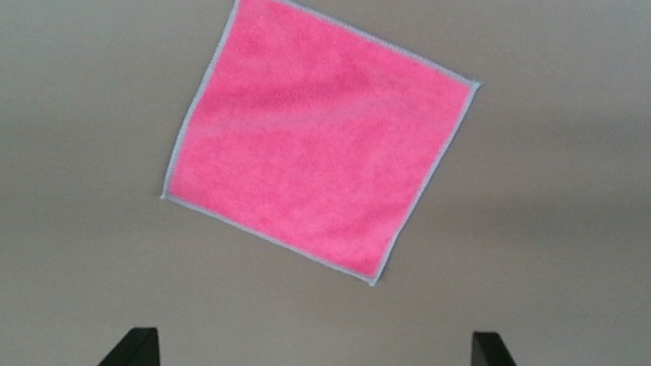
The estimated width of the pink-red towel at pixel x=320, y=126 is 23.9 cm.
In this image, the depth of the pink-red towel at pixel x=320, y=126 is roughly 51.6 cm.
